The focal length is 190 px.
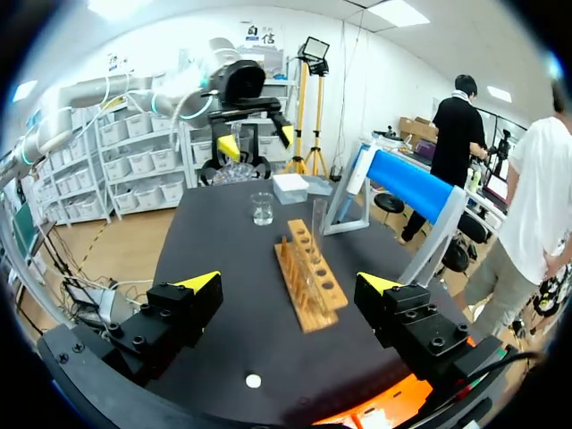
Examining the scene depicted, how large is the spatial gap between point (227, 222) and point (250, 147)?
1205 millimetres

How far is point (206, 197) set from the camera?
0.71 metres

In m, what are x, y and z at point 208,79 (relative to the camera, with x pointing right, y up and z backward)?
(-0.160, 0.257, -0.283)

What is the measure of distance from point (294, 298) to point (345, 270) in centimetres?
15.0

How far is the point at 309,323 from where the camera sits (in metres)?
0.29

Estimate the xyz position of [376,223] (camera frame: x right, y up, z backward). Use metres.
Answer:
(0.292, -0.050, -0.586)

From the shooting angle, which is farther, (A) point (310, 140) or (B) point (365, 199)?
(A) point (310, 140)

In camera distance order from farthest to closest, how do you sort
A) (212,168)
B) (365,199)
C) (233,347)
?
(212,168)
(365,199)
(233,347)

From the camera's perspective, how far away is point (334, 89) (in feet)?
7.18

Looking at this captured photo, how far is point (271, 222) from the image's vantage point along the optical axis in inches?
23.02

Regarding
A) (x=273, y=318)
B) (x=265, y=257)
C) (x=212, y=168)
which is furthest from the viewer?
(x=212, y=168)

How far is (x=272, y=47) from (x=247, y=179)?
69.02 inches

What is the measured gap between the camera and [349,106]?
2380 millimetres

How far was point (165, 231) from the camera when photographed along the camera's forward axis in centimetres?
162.0

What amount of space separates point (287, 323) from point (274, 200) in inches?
18.63

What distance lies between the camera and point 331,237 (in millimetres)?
527

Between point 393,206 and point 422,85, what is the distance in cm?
307.6

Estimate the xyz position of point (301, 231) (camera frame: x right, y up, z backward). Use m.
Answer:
(0.027, -0.052, -0.421)

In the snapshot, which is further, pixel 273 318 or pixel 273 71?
pixel 273 71

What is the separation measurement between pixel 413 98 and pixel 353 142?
1702mm

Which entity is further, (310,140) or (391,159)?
(310,140)

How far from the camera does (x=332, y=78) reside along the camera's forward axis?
209.5cm

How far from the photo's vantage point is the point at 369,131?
2678 millimetres
